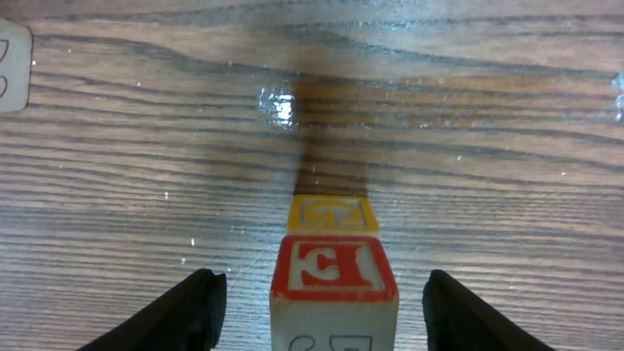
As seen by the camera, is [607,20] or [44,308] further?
[44,308]

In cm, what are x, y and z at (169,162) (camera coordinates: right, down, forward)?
(-5.6, -0.5, 12.3)

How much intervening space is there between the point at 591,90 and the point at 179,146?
0.15 meters

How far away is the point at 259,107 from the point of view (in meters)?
0.12

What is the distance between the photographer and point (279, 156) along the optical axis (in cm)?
12.2

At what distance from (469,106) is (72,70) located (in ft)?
0.47

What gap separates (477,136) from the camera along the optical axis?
0.385 ft

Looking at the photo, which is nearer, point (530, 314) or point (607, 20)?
point (607, 20)

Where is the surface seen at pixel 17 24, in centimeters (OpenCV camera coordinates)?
(-10.1, -5.2, 10.8)

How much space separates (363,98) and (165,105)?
0.239 feet

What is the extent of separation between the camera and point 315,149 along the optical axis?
12.0cm

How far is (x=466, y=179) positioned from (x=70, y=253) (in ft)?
0.56

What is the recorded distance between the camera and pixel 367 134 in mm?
118

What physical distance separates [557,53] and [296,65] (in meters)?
0.09

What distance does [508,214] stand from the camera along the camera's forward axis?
0.415ft

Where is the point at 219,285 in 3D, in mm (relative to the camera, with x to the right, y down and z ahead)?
(-28, 33, 95)

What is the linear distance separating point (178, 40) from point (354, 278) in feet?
0.32

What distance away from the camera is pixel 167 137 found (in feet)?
0.40

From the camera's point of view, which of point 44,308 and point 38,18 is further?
point 44,308

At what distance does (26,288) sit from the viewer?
0.14m

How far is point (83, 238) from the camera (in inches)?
5.30
